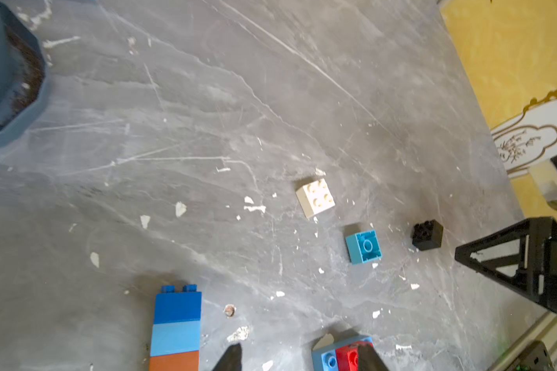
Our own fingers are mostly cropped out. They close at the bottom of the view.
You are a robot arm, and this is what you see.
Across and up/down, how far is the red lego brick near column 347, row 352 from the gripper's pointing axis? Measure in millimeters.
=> To line the gripper up with the red lego brick near column 347, row 352 in its own frame, it should move 47 mm right and 130 mm down.
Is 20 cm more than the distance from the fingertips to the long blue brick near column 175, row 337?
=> yes
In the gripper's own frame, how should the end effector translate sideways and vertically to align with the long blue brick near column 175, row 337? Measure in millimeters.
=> In the gripper's own frame, pointing the fingers straight at the long blue brick near column 175, row 337 calls for a shift of 84 mm left and 69 mm down.
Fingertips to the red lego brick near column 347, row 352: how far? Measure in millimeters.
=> The straight-line distance between the gripper tips and the red lego brick near column 347, row 352 is 170 mm.
